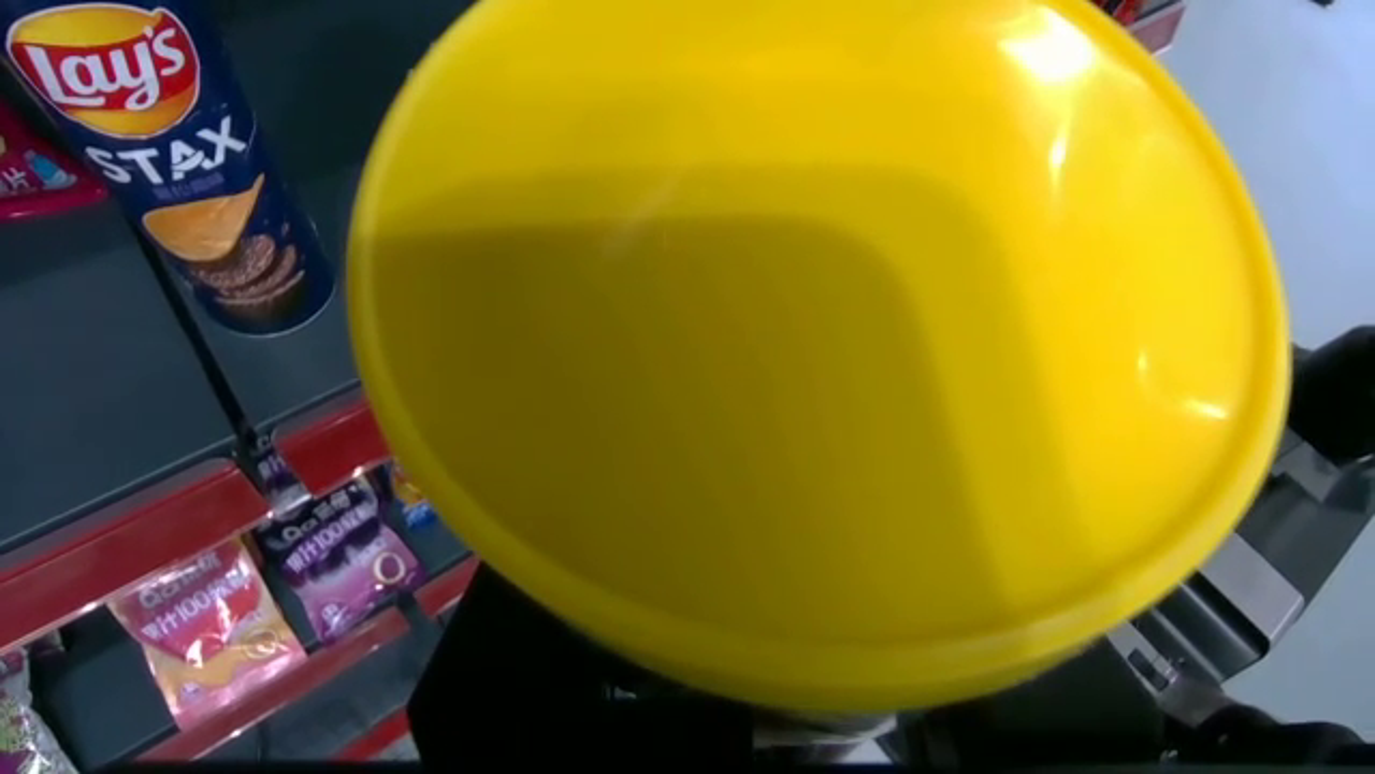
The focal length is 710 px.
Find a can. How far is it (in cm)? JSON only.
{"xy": [121, 63], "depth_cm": 22.4}
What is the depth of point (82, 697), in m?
0.62
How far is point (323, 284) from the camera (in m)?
0.37
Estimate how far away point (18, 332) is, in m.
0.35
